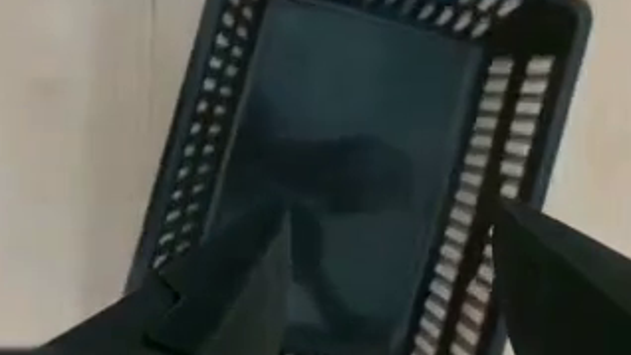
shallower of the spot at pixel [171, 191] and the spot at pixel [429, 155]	The spot at pixel [171, 191].
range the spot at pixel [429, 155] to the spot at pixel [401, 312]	6 cm.
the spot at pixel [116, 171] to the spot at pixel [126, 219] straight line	2 cm.
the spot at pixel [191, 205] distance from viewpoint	22 cm.
